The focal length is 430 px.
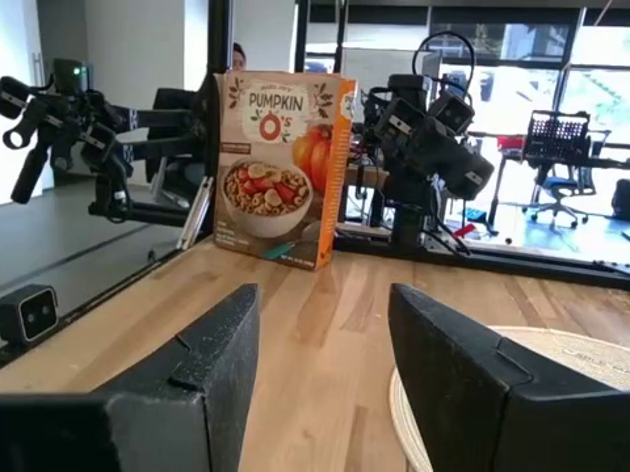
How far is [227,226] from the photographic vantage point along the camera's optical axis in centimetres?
71.8

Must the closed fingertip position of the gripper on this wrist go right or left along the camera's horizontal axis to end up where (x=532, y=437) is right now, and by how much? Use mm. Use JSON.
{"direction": "right", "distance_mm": 23}

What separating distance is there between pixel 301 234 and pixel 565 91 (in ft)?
13.30

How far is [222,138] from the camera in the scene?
0.69 m

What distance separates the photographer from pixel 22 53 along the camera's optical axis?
11.359 feet

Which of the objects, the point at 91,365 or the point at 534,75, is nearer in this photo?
the point at 91,365

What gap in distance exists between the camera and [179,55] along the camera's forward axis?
3703 millimetres

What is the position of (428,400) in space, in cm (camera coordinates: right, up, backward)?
(2.2, -3.3, -8.6)

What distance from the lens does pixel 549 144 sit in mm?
3475

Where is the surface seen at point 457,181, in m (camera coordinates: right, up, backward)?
(0.193, 0.074, -0.594)

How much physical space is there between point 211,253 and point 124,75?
12.317ft

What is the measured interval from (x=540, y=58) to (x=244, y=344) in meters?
4.59

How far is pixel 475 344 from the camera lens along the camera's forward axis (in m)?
0.07

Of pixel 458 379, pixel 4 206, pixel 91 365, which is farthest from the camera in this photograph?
pixel 4 206

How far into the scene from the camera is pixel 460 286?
0.66 metres

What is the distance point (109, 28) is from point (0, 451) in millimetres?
4504

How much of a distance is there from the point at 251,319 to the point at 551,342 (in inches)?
20.54

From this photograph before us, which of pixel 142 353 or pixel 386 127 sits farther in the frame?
pixel 386 127

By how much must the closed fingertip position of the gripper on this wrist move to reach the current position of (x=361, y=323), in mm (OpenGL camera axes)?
(50, -86, -411)

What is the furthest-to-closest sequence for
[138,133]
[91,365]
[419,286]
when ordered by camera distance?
[138,133]
[419,286]
[91,365]

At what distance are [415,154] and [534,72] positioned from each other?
398.0 centimetres

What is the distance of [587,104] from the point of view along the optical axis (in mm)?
3820

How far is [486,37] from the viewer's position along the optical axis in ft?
12.71

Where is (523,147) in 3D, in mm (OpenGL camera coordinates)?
(1668, 712, -3513)

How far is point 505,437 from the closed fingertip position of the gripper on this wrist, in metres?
0.05

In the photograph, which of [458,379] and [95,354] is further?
[95,354]

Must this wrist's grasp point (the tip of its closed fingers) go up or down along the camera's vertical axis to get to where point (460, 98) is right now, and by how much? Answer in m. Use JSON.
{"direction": "up", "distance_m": 0.206}
